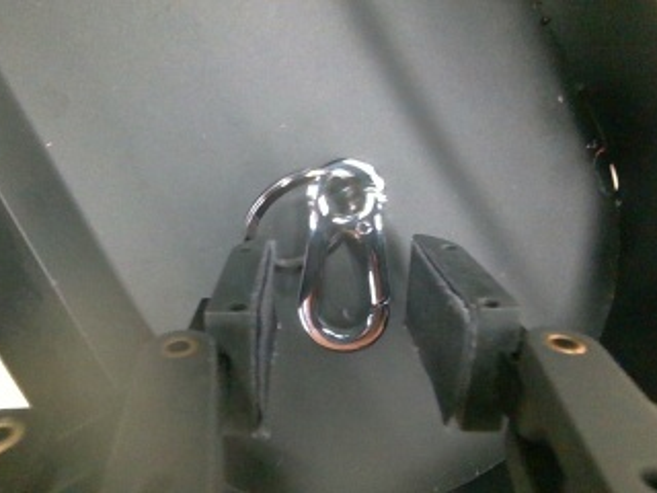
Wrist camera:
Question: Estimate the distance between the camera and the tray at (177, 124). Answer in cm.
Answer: 11.7 cm

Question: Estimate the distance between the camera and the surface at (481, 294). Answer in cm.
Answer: 7.6 cm

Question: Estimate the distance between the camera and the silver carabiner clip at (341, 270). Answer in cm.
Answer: 12.1 cm

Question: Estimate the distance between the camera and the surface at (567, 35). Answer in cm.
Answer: 11.7 cm

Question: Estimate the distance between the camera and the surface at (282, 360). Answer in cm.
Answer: 12.4 cm

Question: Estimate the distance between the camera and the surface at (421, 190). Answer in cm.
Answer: 12.3 cm

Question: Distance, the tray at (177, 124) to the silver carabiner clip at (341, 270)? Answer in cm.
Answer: 5.9 cm

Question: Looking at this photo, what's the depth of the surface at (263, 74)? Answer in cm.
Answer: 11.8 cm

